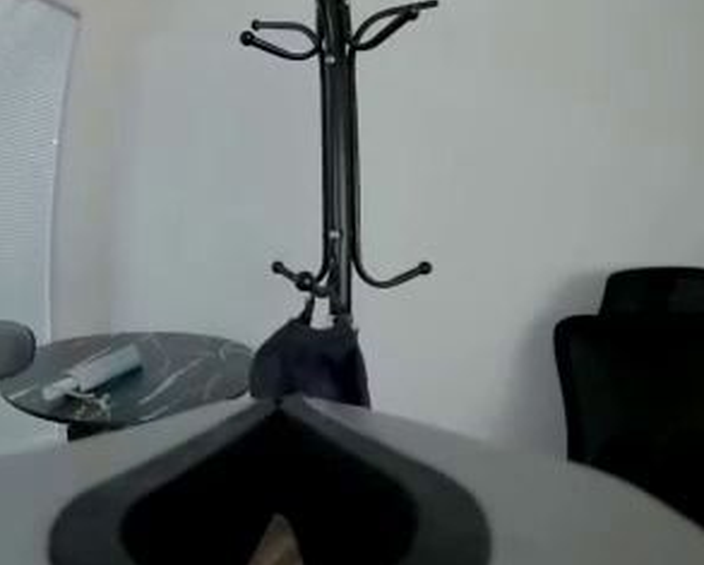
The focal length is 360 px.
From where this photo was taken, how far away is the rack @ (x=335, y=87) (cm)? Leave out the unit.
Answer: 44.8
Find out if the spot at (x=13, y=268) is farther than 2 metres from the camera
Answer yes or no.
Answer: no
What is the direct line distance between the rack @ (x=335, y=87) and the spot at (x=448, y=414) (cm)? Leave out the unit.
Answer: 96.6
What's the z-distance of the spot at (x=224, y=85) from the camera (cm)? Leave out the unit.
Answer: 127.2
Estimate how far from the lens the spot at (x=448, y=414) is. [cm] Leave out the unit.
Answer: 109.0
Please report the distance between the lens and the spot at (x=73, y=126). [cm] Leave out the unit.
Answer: 135.9
